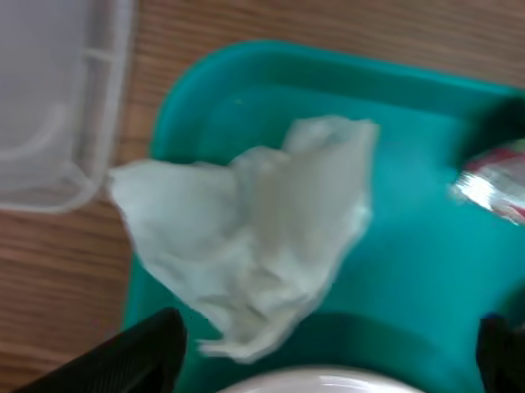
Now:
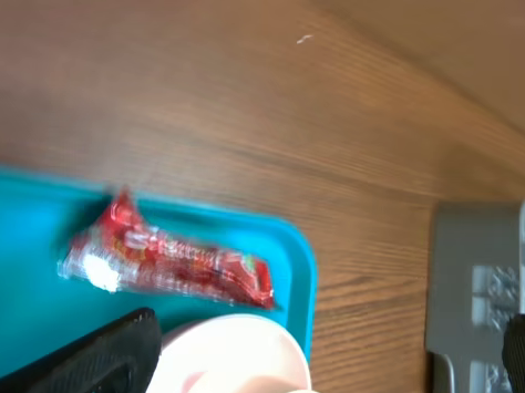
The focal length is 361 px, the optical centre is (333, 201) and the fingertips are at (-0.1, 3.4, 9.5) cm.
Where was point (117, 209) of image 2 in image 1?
out of view
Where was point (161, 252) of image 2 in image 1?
out of view
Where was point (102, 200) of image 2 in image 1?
[510, 106]
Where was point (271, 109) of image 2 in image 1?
out of view
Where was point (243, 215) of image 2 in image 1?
out of view
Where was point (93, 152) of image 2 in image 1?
[471, 48]
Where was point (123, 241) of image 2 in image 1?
out of view
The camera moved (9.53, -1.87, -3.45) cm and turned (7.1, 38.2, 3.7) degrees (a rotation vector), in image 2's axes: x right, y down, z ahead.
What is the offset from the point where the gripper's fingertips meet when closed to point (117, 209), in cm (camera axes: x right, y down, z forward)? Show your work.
Match in image 1: out of view, so can't triangulate
Estimated depth ≈ 17.3 cm
Right of the camera = (x − centre x) × depth ÷ focal length = (117 − 333) × 17.3 ÷ 361 = -10.4 cm
Down from the camera = (y − centre y) × depth ÷ focal length = (209 − 201) × 17.3 ÷ 361 = 0.4 cm
From the fingertips = (right, down, depth) − fingertips = (-10.4, 0.4, 17.3) − (-0.1, 3.4, 9.5) = (-10.3, -3.0, 7.8) cm
Between the fingers? no
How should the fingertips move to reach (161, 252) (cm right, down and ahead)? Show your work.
Match in image 1: out of view, so can't triangulate
Estimated depth ≈ 19.6 cm
Right of the camera = (x − centre x) × depth ÷ focal length = (161 − 333) × 19.6 ÷ 361 = -9.3 cm
Down from the camera = (y − centre y) × depth ÷ focal length = (252 − 201) × 19.6 ÷ 361 = 2.8 cm
From the fingertips = (right, down, depth) − fingertips = (-9.3, 2.8, 19.6) − (-0.1, 3.4, 9.5) = (-9.2, -0.6, 10.1) cm
Between the fingers? no
